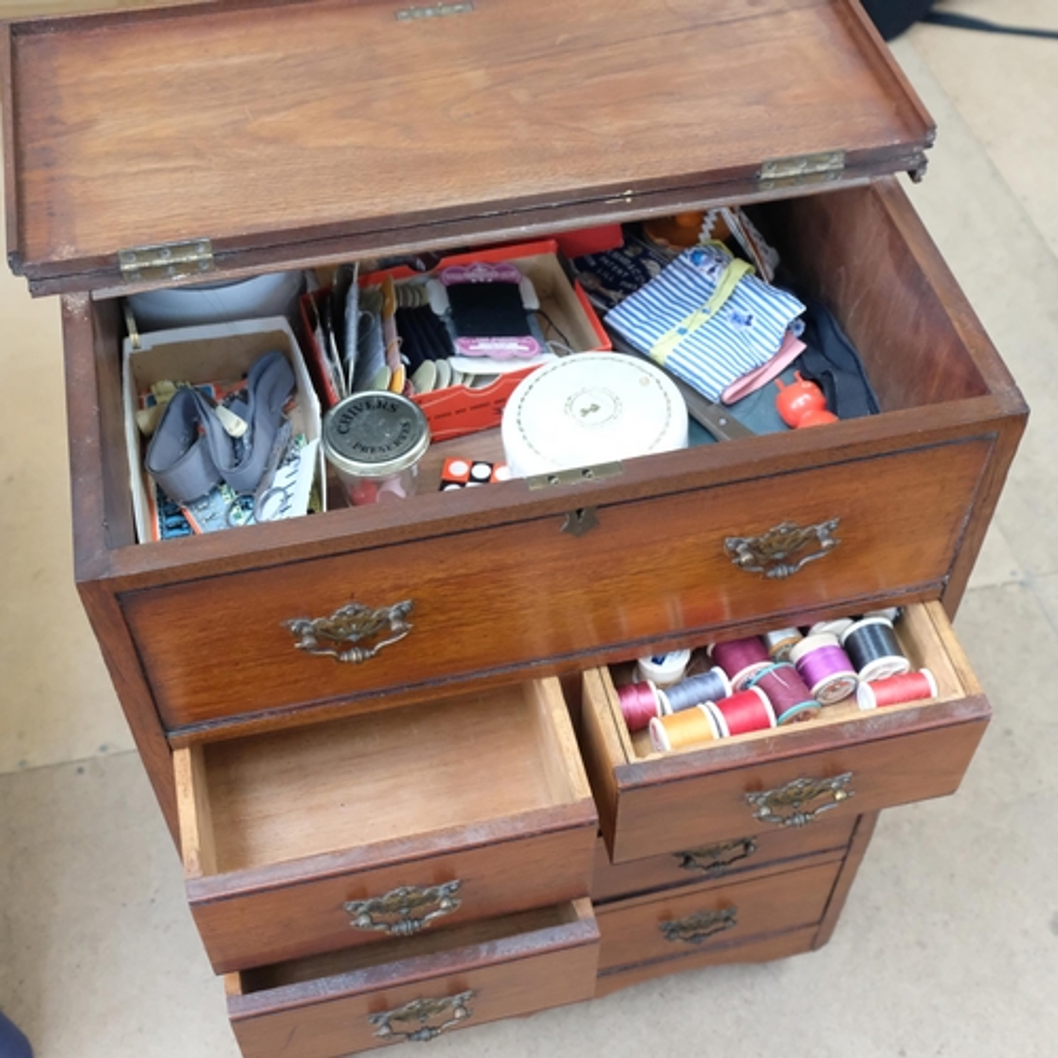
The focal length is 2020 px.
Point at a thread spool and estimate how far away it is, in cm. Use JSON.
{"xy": [898, 690], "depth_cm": 105.1}
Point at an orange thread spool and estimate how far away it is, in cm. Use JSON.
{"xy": [682, 728], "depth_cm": 103.9}
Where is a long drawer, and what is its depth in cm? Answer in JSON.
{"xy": [523, 544], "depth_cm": 97.7}
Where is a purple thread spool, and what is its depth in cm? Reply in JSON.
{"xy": [824, 667], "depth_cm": 106.9}
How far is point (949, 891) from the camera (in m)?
1.358
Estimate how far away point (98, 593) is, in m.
0.926
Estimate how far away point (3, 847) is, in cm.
137.5
